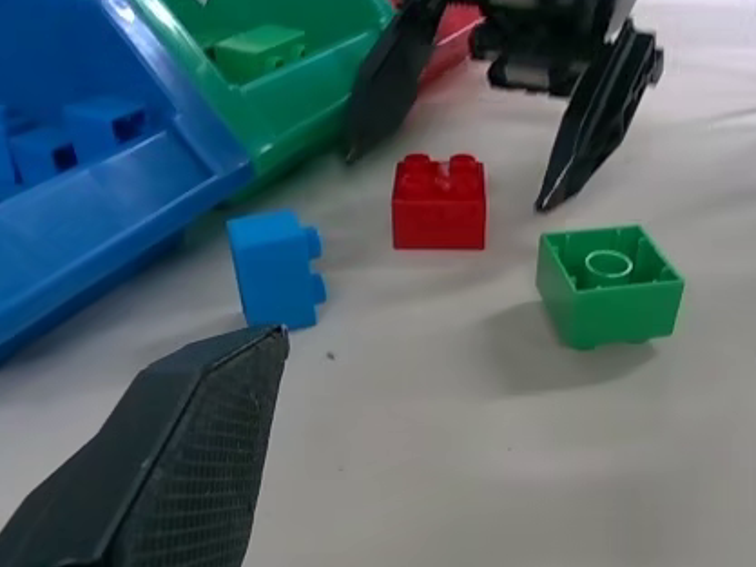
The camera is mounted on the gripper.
[request] how wide the blue block near (274,250) is? Reply in plain English.
[reply] For the blue block near (274,250), the width is 20 millimeters.
[request] Of the red block near (439,196) and the blue block near (274,250), which lies nearer to the camera? Reply in plain English.
[reply] Of the red block near (439,196) and the blue block near (274,250), the one in front from the camera's view is the blue block.
[request] Compute the real length of the blue block near (274,250). Reply in plain English.
[reply] Lengthwise, the blue block near (274,250) comes in at around 34 millimeters.
[request] To grasp the red block near (439,196), what opening width is needed? Reply in plain English.
[reply] Measured across, the red block near (439,196) comes to 31 millimeters.
